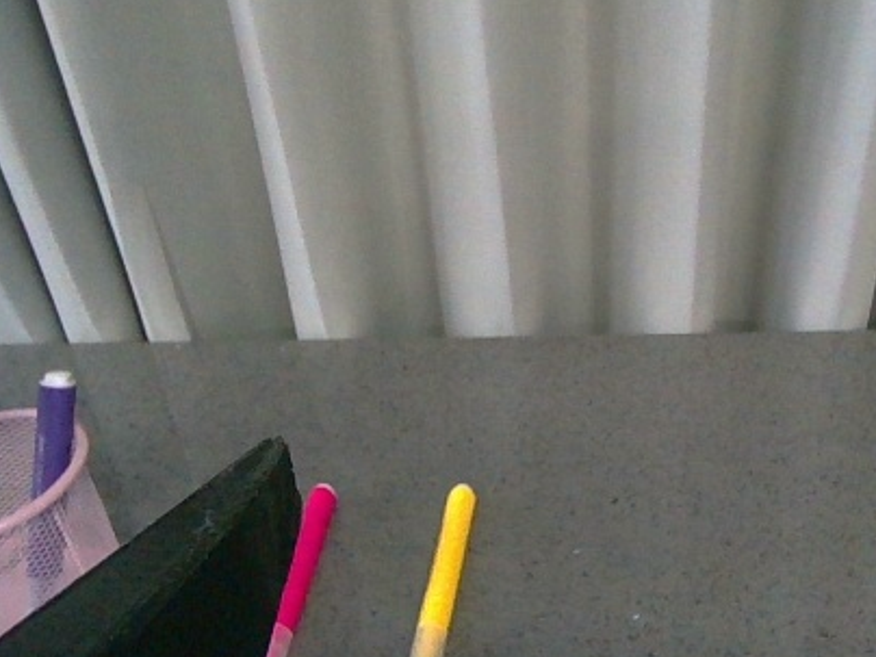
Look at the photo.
Input: How far vertically does the pink pen located at (321, 501) sit from the gripper's forward line, in the gripper's own frame?
(A) up by 11.5 inches
(B) down by 11.5 inches
Output: (B) down by 11.5 inches
Input: How far ahead, along the approach direction, is the pink pen located at (321, 501) from the gripper fingers?
(A) 11.4 inches
(B) 16.9 inches
Output: (A) 11.4 inches
Input: For the pink pen located at (321, 501), what's the left/right correction for the gripper?
(A) left by 5.9 inches
(B) right by 5.9 inches
Output: (A) left by 5.9 inches
